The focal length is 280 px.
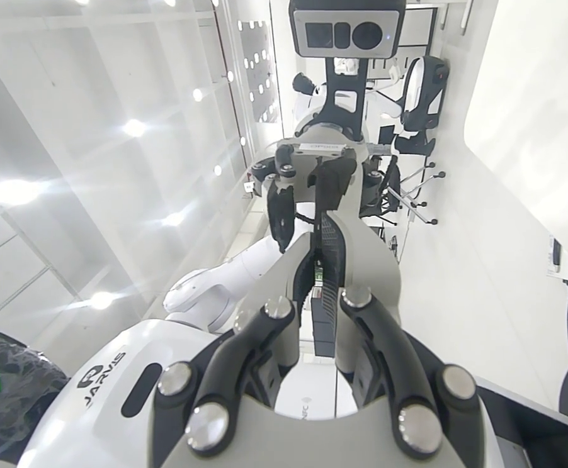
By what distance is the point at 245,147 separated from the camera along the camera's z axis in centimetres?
781.3

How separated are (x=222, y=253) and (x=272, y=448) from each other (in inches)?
283.50

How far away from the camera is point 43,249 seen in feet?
14.95

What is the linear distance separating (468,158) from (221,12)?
268.42 inches

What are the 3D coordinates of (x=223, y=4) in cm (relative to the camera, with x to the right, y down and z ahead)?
(-129.1, -508.8, 629.3)

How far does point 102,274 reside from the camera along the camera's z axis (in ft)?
16.48

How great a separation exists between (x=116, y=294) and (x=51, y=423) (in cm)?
551.4

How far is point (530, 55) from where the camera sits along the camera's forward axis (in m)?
0.35

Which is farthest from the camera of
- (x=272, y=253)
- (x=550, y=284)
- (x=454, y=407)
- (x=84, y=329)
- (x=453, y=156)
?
(x=84, y=329)

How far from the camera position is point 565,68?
0.29 metres

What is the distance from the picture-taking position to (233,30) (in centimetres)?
654.6

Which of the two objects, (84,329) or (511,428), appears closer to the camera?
(511,428)

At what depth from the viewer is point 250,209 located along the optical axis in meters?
7.94

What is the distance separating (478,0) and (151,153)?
529.8cm

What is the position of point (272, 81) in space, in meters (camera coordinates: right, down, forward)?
(-0.242, -3.774, 6.892)

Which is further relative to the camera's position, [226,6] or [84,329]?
[226,6]

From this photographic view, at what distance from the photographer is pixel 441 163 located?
2488 millimetres
